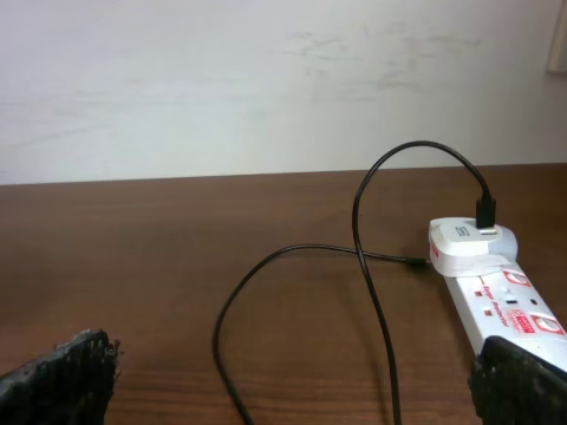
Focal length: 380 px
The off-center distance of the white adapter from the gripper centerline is 0.161 meters right.
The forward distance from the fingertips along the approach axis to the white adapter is 0.172 meters.
